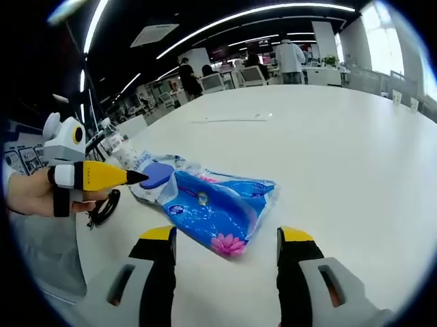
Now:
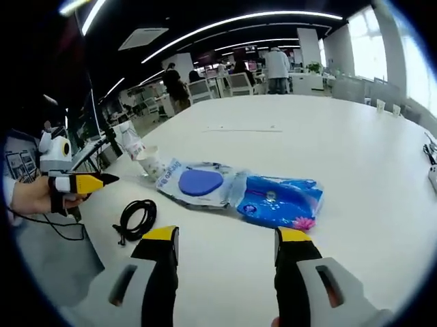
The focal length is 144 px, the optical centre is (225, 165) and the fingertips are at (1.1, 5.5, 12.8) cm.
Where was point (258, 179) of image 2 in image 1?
[186, 175]
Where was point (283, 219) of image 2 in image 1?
[207, 231]
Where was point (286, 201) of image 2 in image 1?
[218, 209]
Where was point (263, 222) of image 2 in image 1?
[185, 229]
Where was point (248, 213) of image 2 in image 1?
[172, 215]
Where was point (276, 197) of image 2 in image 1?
[207, 201]
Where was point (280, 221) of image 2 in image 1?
[204, 232]
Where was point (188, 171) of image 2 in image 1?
[153, 164]
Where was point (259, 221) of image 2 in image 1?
[181, 226]
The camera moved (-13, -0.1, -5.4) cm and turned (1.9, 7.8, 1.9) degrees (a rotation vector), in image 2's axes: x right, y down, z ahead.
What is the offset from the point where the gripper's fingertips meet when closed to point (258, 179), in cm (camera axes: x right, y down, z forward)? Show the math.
In image 1: (186, 175)
Lens distortion: small
With the camera's turn undone = (186, 175) rotated by (-1.9, -7.8, -1.9) degrees = (164, 182)
Parallax in x = 164 - 258 = -94 px
Pixels from centre = 164 - 225 = -61 px
Depth = (focal length * move right - pixels from centre * move ahead) / parallax = (144 * (-13) - (-61) * (-5.4)) / (-94) = (-1872 - 329.4) / (-94) = -2201.4 / (-94) = 23.4 cm
Right of the camera = (x - centre x) * depth / focal length = (258 - 225) * 23.4 / 144 = 5.4 cm
Down from the camera = (y - centre y) * depth / focal length = (179 - 165) * 23.4 / 144 = 2.3 cm
From the fingertips = (right, down, depth) - fingertips = (5.4, 2.3, 23.4) - (1.1, 5.5, 12.8) = (4.3, -3.2, 10.6) cm
If I closed now, would that point be between the fingertips? no
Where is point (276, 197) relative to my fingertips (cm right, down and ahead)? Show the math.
In image 1: (207, 201)
Lens distortion: small
With the camera's turn undone = (207, 201) rotated by (-1.9, -7.8, -1.9) degrees = (188, 208)
Parallax in x = 188 - 276 = -88 px
Pixels from centre = 188 - 225 = -37 px
Depth = (focal length * move right - pixels from centre * move ahead) / parallax = (144 * (-13) - (-37) * (-5.4)) / (-88) = (-1872 - 199.8) / (-88) = -2071.8 / (-88) = 23.5 cm
Right of the camera ~ 8.8 cm
Down from the camera ~ 5.6 cm
From the fingertips = (right, down, depth) - fingertips = (8.8, 5.6, 23.5) - (1.1, 5.5, 12.8) = (7.7, 0.1, 10.7) cm
If I closed now, would that point be between the fingertips? no
